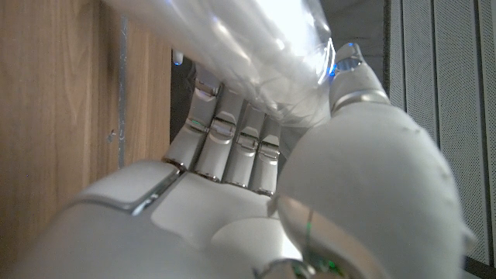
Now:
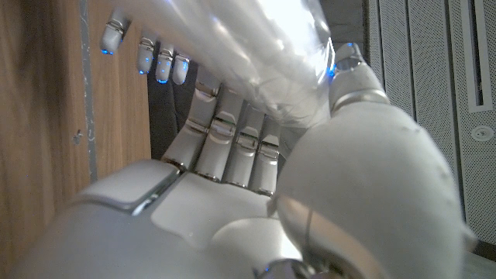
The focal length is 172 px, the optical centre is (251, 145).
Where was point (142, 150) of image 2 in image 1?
[162, 149]
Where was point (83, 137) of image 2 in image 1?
[115, 136]
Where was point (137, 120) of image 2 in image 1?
[159, 122]
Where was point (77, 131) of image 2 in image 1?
[111, 131]
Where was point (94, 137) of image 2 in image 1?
[124, 136]
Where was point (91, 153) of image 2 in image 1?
[120, 150]
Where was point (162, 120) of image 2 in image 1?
[181, 123]
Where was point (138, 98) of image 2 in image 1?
[162, 102]
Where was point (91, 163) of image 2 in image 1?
[120, 159]
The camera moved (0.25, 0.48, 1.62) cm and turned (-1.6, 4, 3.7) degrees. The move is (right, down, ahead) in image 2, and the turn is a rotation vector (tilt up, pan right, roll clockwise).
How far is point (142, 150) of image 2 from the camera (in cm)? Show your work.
Match in image 1: (162, 149)
Lens distortion: small
With the camera's turn undone = (162, 149) rotated by (1.6, -4, -3.7) degrees = (147, 151)
Disparity in x = 147 - 142 = 5 px, too small to triangulate
Estimated depth ≈ 48.0 cm
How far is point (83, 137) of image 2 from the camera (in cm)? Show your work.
Match in image 1: (115, 136)
Lens distortion: small
With the camera's turn undone = (115, 136) rotated by (1.6, -4, -3.7) degrees = (94, 140)
Disparity in x = 94 - 83 = 11 px
Pixels from centre = 94 - 251 = -157 px
Depth = (focal length × move right - pixels from centre × move ahead) / disparity = (172 × 0.25 - (-157) × 1.62) / 11 = (43 - (-254.34)) / 11 = 297.34 / 11 = 27.0 cm
